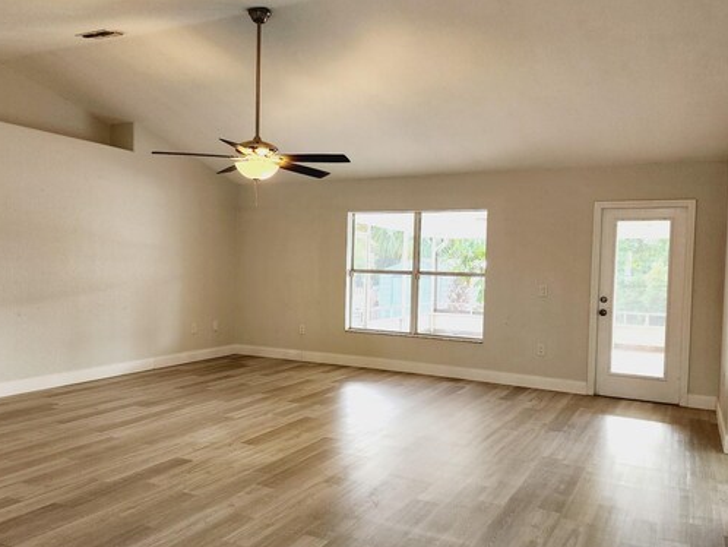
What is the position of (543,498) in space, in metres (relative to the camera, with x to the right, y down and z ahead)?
(1.05, 1.32, 3.56)

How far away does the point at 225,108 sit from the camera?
640 cm

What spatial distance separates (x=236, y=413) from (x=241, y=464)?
4.51 ft

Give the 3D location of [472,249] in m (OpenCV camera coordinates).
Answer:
(1.30, -0.29, 7.27)

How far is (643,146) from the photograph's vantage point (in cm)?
585

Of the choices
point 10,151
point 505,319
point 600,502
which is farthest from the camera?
point 505,319

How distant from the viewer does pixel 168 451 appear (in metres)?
4.23

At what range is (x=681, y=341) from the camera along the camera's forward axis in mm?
5994

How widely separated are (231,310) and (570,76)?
18.2 feet

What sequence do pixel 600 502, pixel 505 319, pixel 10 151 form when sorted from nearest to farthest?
pixel 600 502 → pixel 10 151 → pixel 505 319

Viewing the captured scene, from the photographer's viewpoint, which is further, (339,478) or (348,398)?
(348,398)

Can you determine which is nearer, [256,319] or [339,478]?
[339,478]

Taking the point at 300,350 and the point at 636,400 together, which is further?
the point at 300,350

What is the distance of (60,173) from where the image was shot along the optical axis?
627cm

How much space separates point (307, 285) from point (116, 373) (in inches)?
104

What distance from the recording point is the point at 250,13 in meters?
4.41

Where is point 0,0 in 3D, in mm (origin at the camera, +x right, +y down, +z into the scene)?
(-2297, -1722, 3808)

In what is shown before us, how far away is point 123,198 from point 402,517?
5.24 m

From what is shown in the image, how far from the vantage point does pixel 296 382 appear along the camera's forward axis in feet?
22.0

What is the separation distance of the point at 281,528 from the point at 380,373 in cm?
437

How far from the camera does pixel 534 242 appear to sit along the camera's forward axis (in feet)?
22.0

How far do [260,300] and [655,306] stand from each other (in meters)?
5.00

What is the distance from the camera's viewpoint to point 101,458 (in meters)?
4.05
